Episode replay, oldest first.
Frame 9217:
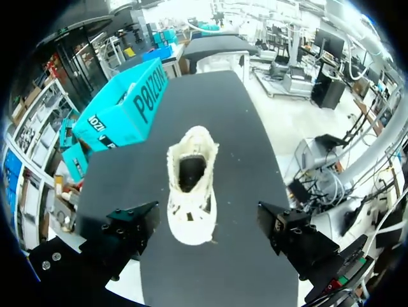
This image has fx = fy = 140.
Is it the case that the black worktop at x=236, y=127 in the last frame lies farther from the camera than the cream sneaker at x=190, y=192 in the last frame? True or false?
True.
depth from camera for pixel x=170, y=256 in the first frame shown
225 millimeters.
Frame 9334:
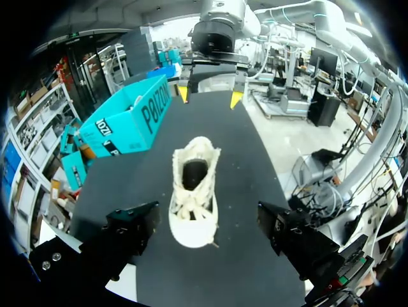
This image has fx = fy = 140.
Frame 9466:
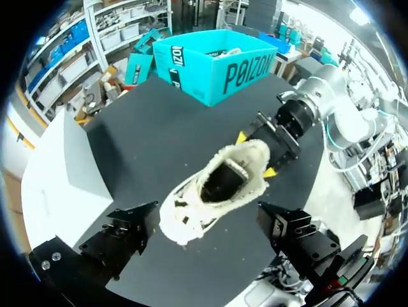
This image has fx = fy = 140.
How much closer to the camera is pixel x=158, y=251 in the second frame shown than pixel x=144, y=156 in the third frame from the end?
153 millimeters.
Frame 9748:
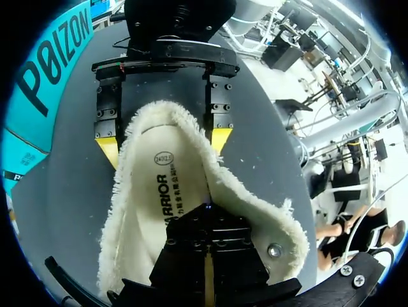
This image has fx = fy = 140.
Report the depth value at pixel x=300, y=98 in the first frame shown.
1497 millimeters.
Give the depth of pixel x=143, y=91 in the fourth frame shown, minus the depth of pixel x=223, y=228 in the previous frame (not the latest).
-96 millimeters.
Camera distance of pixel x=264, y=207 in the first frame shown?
90 millimeters.
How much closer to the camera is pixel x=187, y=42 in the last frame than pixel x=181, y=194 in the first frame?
129 millimeters.
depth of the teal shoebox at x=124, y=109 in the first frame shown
287 millimeters.
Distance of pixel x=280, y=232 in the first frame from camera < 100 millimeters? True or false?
True.
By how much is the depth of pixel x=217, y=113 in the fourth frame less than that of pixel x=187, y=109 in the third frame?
247 millimeters.
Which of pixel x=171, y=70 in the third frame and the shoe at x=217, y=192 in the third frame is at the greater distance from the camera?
Pixel x=171, y=70 in the third frame.
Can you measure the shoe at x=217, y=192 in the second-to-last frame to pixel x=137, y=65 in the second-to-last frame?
1621 millimeters.
